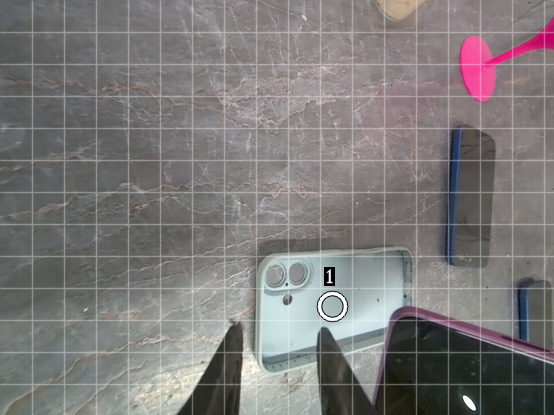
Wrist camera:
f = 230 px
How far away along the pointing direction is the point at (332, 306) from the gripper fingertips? ~7.0 centimetres
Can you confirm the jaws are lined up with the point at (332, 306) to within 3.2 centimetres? No
